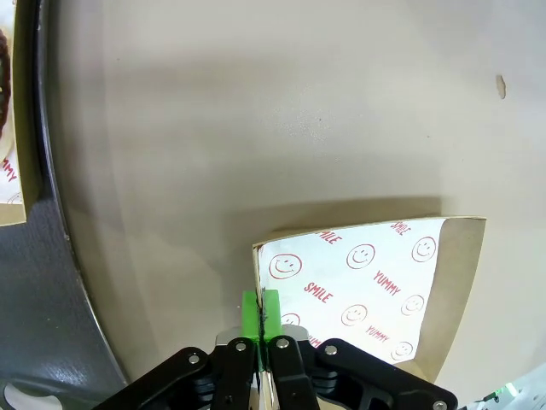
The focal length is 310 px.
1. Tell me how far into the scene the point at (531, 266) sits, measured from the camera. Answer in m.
approximately 0.208 meters
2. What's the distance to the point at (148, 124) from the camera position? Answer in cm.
approximately 14.1 centimeters
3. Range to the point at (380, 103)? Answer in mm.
approximately 150 millimeters
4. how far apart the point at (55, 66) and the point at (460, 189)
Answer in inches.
approximately 9.7 inches
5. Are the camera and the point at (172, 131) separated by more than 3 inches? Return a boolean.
true
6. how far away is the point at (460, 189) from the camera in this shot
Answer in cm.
approximately 17.2 centimeters
